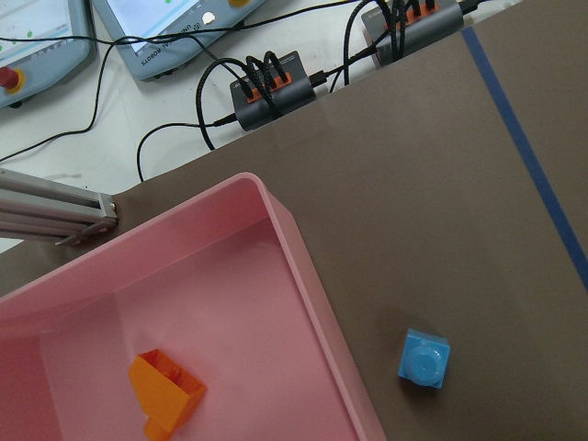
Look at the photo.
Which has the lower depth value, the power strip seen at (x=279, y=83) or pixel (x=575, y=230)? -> pixel (x=575, y=230)
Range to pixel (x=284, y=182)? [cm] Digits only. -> 39.6
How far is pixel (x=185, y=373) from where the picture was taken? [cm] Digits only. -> 39.2
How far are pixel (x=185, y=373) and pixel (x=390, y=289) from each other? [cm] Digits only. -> 20.2
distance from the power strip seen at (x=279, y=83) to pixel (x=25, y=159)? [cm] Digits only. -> 40.7
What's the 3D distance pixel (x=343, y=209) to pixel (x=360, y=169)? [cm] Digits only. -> 3.9
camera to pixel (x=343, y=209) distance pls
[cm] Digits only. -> 37.8
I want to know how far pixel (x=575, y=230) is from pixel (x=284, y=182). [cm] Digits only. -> 24.1
